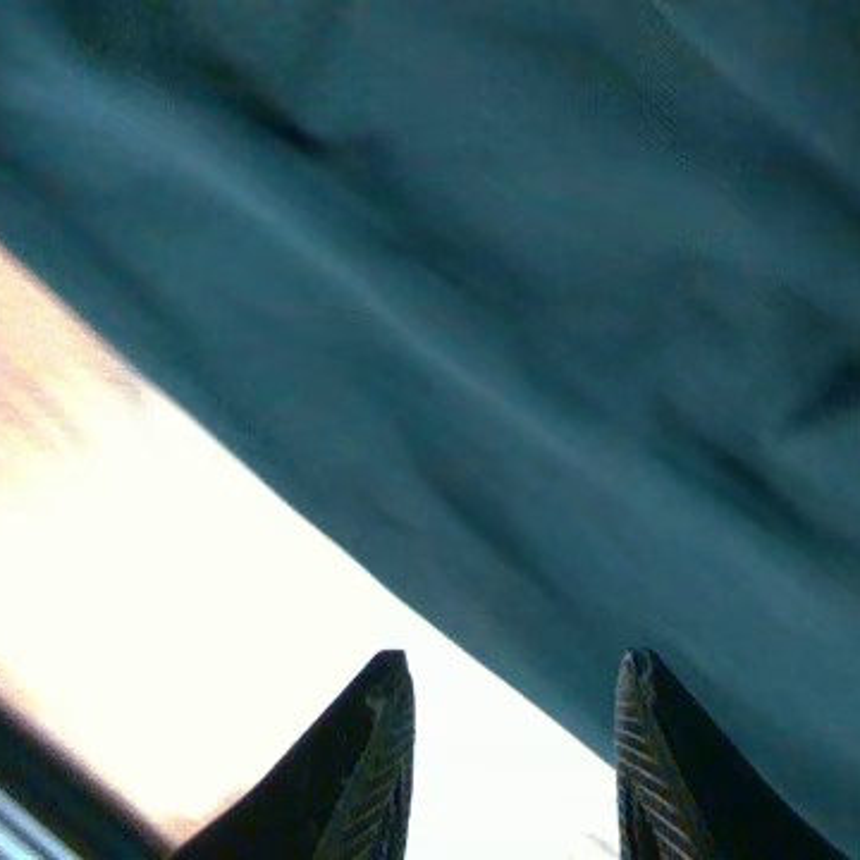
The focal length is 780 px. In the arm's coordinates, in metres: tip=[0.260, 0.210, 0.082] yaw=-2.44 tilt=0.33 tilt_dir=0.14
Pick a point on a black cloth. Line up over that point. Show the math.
Black cloth: pixel (710, 311)
Going straight down, the gripper lands at: (630, 476)
Offset right in the picture ≈ 0.016 m
Offset up in the picture ≈ 0.039 m
Picture right, in the arm's axes = (cos(yaw), sin(yaw)) = (cos(-2.44), sin(-2.44)) = (-0.764, -0.645)
Picture up, in the arm's axes = (-sin(yaw), cos(yaw)) = (0.645, -0.764)
Move = offset right × picture right + offset up × picture up = 0.016 × (-0.764, -0.645) + 0.039 × (0.645, -0.764) = (0.013, -0.040) m
New position = tip + move = (0.260, 0.210) + (0.013, -0.040) = (0.273, 0.170) m
Distance to move = √(0.013² + (-0.040)²) = 0.042 m
Lined up to begin with (within 0.02 m)? 0.042 ≥ 0.02, so no
